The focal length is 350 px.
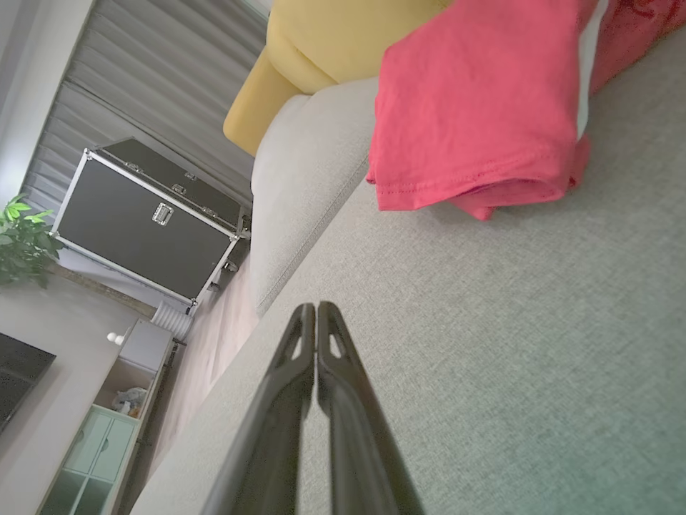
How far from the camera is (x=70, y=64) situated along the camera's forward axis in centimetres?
293.7

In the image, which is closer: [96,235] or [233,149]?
[96,235]

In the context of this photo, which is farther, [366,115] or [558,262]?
[366,115]

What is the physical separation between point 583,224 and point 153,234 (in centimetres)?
280.8

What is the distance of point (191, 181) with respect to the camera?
3.060 metres

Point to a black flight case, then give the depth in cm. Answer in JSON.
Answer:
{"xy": [147, 221], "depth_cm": 247.7}

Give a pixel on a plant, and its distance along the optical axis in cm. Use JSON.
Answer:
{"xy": [8, 239], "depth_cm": 249.0}

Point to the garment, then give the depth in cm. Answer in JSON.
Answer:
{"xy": [476, 108], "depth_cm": 19.5}

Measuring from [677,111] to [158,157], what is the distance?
3504 millimetres

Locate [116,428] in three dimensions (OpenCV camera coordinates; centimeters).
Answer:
(-141.3, 106.3, 199.3)

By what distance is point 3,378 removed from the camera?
2001 mm

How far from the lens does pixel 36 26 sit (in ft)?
8.985

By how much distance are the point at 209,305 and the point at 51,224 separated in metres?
1.605

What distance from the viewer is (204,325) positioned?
8.988ft

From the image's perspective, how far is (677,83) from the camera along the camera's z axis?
6.55 inches

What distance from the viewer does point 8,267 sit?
2559 mm

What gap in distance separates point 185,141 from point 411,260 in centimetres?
365.1

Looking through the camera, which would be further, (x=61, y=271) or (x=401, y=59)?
(x=61, y=271)

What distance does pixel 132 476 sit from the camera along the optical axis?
2140 mm

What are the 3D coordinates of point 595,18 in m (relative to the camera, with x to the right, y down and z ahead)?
(0.114, -0.108, 0.170)
